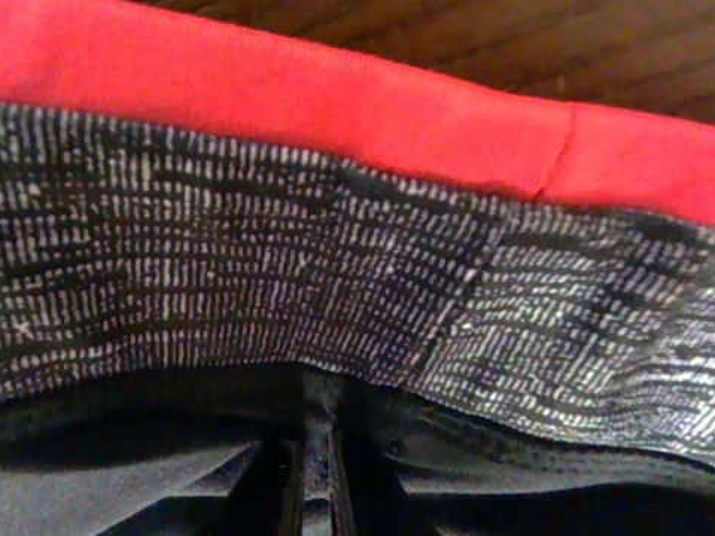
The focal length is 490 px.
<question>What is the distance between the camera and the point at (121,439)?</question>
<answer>Around 0.09 m.</answer>
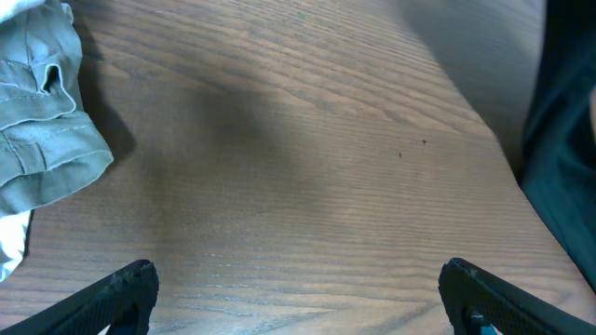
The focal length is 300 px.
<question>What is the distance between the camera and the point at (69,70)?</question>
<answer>Around 0.18 m.</answer>
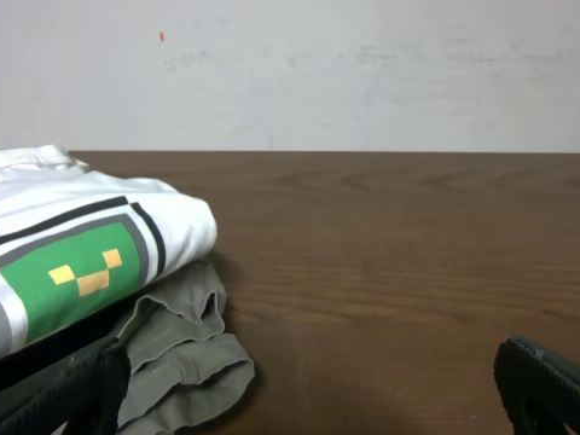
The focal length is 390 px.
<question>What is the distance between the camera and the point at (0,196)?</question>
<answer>Around 0.23 m.</answer>
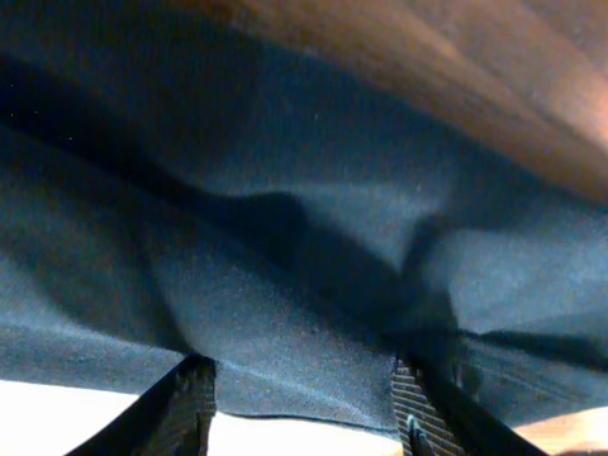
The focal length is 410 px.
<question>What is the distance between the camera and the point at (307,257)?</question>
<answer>Around 0.09 m.</answer>
